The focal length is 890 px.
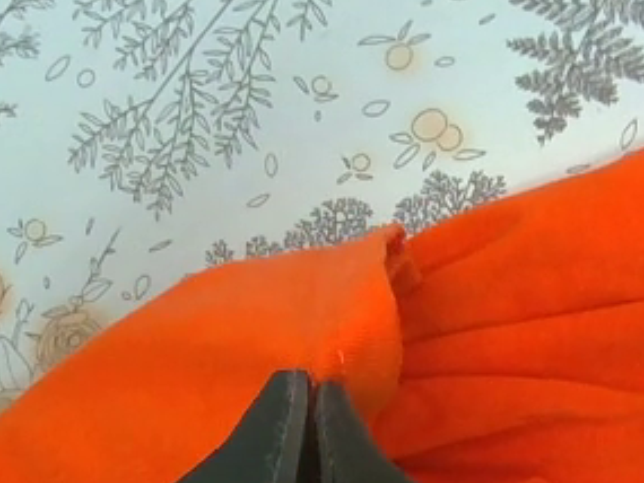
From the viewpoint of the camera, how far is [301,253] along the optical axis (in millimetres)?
263

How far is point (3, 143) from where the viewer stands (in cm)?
31.1

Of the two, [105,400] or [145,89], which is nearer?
[105,400]

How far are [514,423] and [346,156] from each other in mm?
101

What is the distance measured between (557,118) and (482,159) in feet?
0.084

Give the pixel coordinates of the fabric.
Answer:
[328,317]

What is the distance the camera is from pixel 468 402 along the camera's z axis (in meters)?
0.241

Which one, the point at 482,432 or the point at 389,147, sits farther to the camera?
the point at 389,147

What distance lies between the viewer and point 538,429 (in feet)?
0.782

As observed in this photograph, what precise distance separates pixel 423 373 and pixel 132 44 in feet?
0.487

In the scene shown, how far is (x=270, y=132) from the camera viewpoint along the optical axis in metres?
0.292

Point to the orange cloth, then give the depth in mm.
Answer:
(559, 350), 246 mm

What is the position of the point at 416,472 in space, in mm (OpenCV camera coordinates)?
(27, 65, 247)

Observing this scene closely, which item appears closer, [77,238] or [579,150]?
[579,150]

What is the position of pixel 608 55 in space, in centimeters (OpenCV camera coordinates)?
(8.7, -5.6, 27.3)

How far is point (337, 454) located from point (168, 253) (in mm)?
201

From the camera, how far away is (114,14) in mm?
305

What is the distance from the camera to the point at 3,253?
30.8 cm

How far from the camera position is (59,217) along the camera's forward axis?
0.305 meters
